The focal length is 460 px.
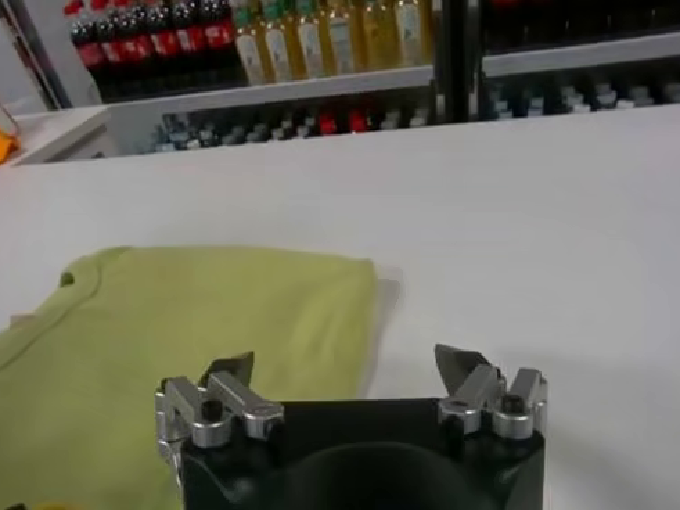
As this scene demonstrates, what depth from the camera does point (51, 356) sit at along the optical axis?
330 millimetres

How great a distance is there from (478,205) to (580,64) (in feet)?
2.285

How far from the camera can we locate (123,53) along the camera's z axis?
110.0cm

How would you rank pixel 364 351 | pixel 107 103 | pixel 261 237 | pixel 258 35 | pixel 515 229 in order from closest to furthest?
pixel 364 351 → pixel 515 229 → pixel 261 237 → pixel 258 35 → pixel 107 103

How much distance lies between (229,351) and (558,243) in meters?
0.248

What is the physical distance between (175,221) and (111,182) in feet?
0.572

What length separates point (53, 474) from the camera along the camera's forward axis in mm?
250

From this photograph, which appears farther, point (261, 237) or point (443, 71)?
point (443, 71)

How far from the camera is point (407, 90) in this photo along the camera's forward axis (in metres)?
1.194

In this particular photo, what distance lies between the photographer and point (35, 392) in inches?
11.99

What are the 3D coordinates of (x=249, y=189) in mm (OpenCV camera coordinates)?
(-97, -71, 496)

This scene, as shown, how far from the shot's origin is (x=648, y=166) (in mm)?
396

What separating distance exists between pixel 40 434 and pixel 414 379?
22.9cm

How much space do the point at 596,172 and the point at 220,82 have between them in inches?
36.75

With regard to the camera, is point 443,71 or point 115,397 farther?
point 443,71

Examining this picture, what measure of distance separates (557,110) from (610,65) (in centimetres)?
16.1

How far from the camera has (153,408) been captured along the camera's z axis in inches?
10.87

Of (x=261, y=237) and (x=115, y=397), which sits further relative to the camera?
(x=261, y=237)

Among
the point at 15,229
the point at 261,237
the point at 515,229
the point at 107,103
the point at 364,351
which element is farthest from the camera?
the point at 107,103

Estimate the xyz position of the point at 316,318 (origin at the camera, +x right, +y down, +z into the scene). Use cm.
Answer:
(-1.6, 4.4, 31.7)

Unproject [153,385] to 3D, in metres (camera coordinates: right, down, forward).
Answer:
(-0.120, 0.084, 0.291)

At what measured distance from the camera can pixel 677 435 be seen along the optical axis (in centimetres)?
21.3

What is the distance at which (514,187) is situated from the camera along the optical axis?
40.7cm
